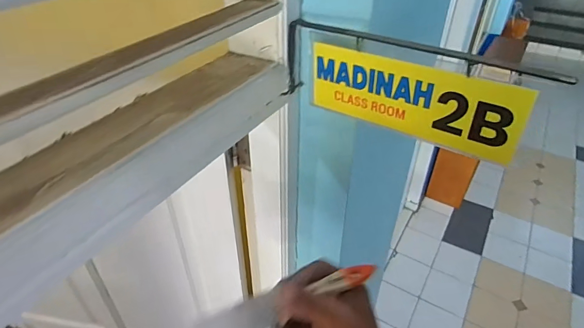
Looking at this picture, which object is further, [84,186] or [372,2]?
[372,2]

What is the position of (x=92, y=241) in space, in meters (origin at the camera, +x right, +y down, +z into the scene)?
(-0.185, 0.072, 0.350)

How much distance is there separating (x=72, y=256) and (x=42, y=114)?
132 mm

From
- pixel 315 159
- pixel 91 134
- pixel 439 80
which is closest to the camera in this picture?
pixel 91 134

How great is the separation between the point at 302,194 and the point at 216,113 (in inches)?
13.87

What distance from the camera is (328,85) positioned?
0.553 meters

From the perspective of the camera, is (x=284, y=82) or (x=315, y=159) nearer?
(x=284, y=82)

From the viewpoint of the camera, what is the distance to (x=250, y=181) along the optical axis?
2.459 feet

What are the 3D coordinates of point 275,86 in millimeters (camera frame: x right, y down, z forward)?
(-24, -114, 554)

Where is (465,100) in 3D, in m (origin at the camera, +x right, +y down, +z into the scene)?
(0.203, -0.074, 0.442)

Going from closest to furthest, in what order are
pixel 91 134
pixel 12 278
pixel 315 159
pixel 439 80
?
pixel 12 278 → pixel 91 134 → pixel 439 80 → pixel 315 159

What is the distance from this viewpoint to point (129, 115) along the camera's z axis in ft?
1.421

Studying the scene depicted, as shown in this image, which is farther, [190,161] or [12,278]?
[190,161]

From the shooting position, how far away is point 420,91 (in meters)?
0.471

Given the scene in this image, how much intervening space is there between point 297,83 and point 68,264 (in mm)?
408

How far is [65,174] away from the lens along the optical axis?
34.8 centimetres

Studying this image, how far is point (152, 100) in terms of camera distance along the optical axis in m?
0.464

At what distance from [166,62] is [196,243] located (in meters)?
0.611

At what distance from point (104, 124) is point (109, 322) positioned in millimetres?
1050

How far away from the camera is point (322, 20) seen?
54.0 centimetres

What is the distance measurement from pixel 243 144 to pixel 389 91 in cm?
32.3

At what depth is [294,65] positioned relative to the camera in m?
0.592

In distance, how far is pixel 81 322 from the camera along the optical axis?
1280mm
